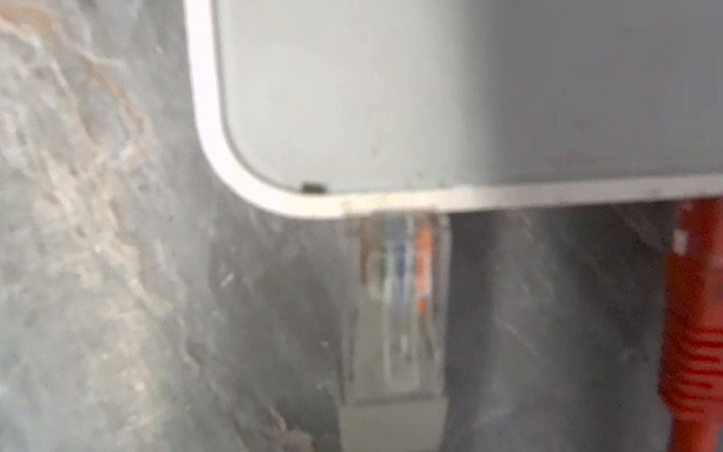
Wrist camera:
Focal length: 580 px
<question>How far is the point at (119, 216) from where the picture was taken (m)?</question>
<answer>Around 0.082m.</answer>
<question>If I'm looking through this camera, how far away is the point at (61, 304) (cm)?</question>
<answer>Roughly 8.5cm.</answer>
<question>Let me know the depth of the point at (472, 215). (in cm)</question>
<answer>Maybe 8.6cm.</answer>
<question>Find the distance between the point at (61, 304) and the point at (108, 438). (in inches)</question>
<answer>~0.8in</answer>
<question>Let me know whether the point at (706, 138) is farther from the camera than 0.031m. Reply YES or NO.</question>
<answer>YES</answer>
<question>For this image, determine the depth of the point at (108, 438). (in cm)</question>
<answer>About 9.2cm from the camera.</answer>
